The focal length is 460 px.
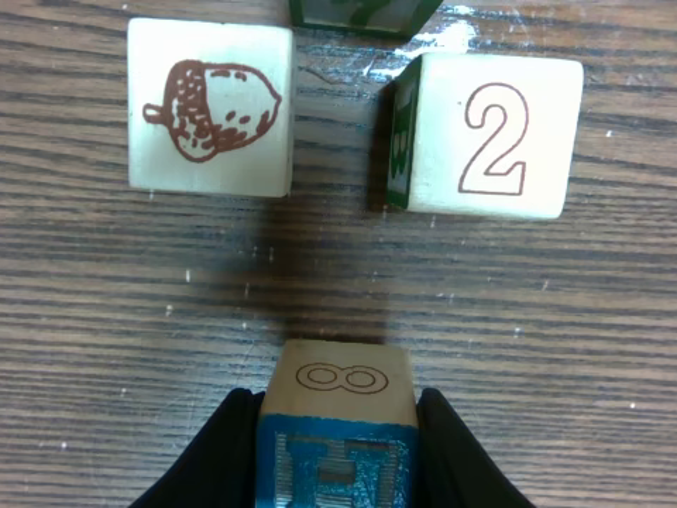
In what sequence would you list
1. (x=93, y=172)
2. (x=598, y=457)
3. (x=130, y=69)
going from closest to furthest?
(x=130, y=69) → (x=93, y=172) → (x=598, y=457)

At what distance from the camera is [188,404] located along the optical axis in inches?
4.91

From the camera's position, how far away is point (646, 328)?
128mm

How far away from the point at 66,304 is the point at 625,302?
5.88 inches

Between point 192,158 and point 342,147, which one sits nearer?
point 192,158

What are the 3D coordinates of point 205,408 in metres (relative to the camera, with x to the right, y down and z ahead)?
(-0.037, 0.043, 0.125)

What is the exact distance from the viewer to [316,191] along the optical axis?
11.6 centimetres

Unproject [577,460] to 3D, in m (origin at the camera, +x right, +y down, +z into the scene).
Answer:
(0.070, 0.060, 0.135)

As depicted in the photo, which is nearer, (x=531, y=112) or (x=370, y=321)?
(x=531, y=112)

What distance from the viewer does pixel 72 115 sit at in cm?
10.9

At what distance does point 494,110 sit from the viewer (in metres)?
0.085

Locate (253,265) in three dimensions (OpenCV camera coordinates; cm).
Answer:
(-2.2, 0.3, 11.8)

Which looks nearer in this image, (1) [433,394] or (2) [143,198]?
(1) [433,394]

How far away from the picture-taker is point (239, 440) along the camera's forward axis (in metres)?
0.073

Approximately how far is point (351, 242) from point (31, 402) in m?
0.098

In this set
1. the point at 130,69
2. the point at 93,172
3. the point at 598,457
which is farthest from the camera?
the point at 598,457

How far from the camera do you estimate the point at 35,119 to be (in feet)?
0.355

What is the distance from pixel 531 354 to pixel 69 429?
130mm

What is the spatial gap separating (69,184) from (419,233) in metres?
0.089

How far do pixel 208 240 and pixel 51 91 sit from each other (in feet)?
0.169

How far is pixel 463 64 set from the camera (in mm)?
83

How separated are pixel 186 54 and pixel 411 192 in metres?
0.048

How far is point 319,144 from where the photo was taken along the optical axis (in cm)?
11.3
